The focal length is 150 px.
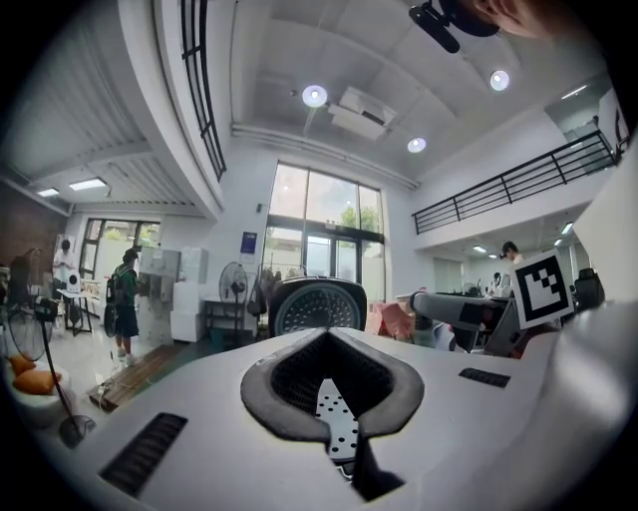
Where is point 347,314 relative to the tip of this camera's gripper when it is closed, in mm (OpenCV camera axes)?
(56, 112, 289)

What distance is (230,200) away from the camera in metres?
3.012

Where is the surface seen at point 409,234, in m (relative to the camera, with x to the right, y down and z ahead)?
(2.998, -0.748, 4.913)

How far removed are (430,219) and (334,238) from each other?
3437 millimetres

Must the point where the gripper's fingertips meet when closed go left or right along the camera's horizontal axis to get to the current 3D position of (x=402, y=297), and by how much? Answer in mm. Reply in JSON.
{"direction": "right", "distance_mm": 1707}

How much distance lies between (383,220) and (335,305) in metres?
5.061

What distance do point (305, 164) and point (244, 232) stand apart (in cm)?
270.0

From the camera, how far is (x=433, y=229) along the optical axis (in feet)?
14.031

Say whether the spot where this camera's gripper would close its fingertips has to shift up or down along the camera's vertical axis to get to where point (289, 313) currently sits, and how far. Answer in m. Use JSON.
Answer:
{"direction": "down", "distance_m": 0.092}

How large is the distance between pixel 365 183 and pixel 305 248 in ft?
10.407

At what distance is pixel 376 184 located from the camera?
191.24 inches

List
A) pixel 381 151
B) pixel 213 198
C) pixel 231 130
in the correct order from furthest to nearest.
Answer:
pixel 381 151 > pixel 231 130 > pixel 213 198

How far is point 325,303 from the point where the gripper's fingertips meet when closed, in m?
0.285

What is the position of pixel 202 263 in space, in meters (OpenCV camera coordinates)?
(-2.352, 0.171, 2.458)

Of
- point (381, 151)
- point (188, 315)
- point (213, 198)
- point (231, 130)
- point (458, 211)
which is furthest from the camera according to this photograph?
point (381, 151)

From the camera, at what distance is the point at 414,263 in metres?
4.757

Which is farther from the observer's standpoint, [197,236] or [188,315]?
[197,236]

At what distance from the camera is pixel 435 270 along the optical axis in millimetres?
5201

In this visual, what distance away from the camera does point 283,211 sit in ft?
12.088

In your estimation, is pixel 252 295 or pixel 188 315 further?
pixel 252 295

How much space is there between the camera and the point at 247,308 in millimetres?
2569

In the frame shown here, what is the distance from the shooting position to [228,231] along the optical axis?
2903 mm

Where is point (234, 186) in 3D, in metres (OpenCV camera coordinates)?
(-2.124, -1.637, 3.088)

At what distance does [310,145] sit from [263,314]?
439.0 cm

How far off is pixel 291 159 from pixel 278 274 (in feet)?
10.775

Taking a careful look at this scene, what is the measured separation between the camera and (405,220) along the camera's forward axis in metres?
4.957

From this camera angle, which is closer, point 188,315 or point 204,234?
point 188,315
